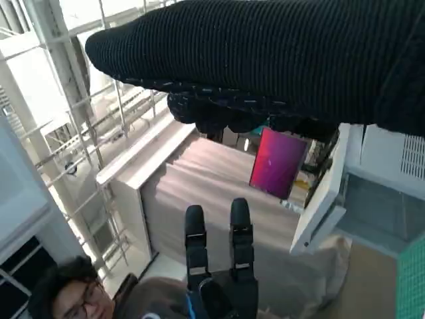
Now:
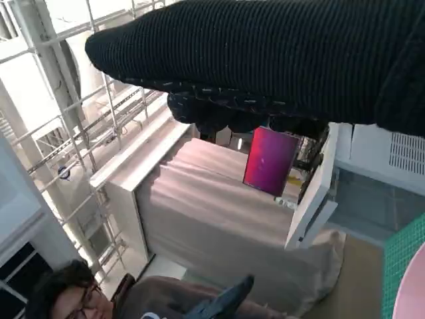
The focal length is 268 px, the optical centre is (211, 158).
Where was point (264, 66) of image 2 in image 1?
on the gripper
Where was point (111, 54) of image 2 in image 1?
on the gripper
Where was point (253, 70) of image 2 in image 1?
on the gripper
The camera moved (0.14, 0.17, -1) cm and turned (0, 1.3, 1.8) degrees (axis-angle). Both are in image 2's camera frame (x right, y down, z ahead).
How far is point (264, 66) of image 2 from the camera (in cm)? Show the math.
Same point in image 1: it moves with the camera, so can't triangulate
Estimated depth ≈ 6.8 cm
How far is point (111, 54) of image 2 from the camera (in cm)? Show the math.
Same point in image 1: it moves with the camera, so can't triangulate
Estimated depth ≈ 8.6 cm
